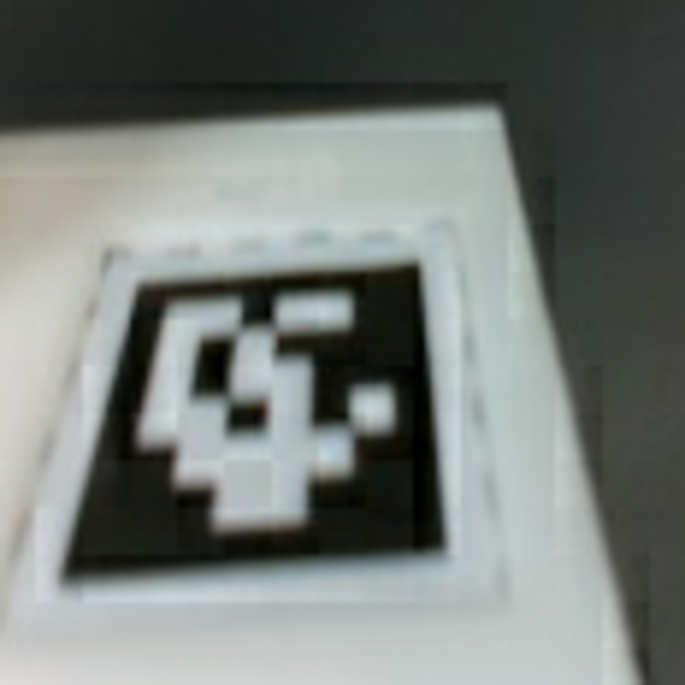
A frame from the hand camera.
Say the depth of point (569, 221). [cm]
14.2 cm
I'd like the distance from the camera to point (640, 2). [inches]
5.3 in
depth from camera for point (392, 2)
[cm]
13.4 cm
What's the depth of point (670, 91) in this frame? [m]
0.137 m
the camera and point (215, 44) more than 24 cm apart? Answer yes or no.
no
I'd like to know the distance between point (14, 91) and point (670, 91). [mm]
97 mm
